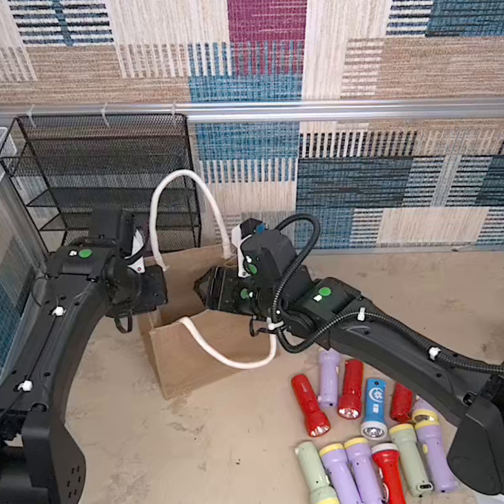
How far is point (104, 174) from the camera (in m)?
1.09
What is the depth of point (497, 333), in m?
1.09
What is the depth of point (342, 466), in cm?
86.0
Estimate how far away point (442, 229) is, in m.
1.24
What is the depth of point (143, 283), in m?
0.76
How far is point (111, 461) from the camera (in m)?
0.90
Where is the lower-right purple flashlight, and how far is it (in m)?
(359, 451), 0.878 m
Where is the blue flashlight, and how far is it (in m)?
(374, 428), 0.907 m
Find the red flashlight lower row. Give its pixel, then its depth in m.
(386, 455), 0.872 m
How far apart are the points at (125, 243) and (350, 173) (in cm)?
60.0
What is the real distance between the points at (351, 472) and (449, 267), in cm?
59.4
